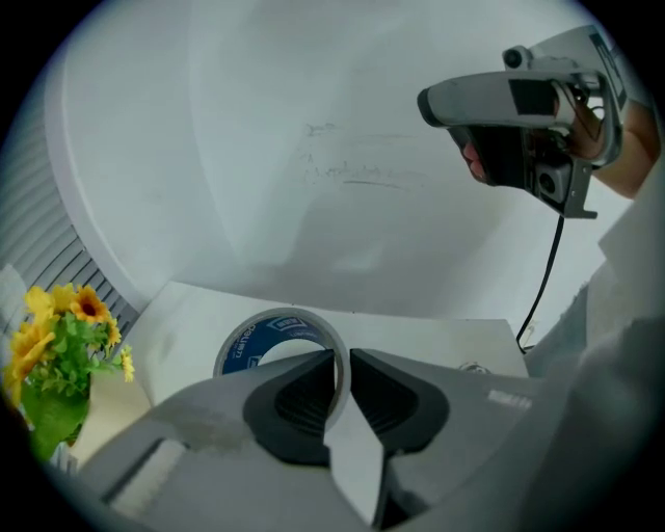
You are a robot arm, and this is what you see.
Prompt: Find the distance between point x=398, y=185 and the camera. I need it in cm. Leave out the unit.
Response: 27.3

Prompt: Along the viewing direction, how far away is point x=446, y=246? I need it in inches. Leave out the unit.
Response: 13.3

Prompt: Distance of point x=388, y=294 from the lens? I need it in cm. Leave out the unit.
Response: 47.7

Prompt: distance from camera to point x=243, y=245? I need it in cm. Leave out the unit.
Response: 43.1

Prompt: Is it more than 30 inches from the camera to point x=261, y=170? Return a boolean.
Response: false

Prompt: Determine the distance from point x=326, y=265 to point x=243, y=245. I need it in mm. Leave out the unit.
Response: 259

